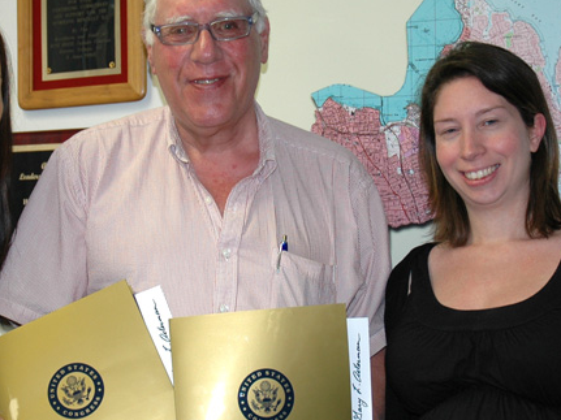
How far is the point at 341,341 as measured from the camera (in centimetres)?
134

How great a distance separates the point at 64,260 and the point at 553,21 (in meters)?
1.27

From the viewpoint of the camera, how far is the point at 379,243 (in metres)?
1.69

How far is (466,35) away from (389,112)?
26cm

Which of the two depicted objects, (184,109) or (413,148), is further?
(413,148)

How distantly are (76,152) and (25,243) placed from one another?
211 millimetres

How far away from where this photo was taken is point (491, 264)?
5.18ft

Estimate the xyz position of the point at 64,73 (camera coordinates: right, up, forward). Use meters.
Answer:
(-0.65, 0.41, 2.35)

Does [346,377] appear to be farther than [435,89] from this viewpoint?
No

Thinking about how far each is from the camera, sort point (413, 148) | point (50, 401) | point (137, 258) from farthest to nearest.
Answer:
point (413, 148) > point (137, 258) > point (50, 401)

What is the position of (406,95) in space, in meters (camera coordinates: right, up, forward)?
(0.32, 0.29, 2.04)

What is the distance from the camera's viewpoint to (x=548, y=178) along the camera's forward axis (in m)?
1.64

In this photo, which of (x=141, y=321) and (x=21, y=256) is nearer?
(x=141, y=321)

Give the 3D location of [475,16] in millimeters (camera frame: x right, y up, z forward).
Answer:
(482, 480, 1984)

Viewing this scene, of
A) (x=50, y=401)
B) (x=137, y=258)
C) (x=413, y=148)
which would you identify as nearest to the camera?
(x=50, y=401)

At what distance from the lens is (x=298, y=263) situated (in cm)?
157

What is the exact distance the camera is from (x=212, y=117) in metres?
1.57

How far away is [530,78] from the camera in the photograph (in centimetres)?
162

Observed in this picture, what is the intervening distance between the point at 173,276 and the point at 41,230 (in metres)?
0.29

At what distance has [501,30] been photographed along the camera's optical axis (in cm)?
196

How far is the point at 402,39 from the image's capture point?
2.04m

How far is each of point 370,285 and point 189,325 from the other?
1.76 feet

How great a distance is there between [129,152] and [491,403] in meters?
0.86
